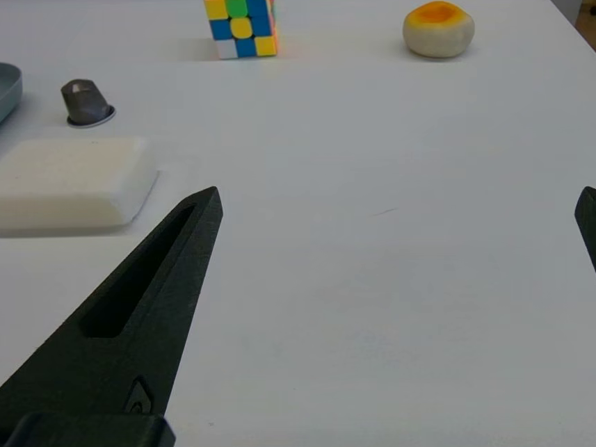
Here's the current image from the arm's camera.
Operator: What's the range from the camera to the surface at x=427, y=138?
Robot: 361 millimeters.
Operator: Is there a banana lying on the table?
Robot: No, there is no banana on the table.
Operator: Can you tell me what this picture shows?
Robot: A white tabletop seen from between two dark gripper fingers, with a few small objects such as a colorful puzzle cube and a bun-like item spread along its far and left sides.
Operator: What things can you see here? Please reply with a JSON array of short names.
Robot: ["puzzle cube", "round bun-like object", "small metallic capsule", "white rectangular block", "edge of a gray dish-like object", "black gripper fingers", "white tabletop"]
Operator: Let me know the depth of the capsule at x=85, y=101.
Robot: 412 millimeters.
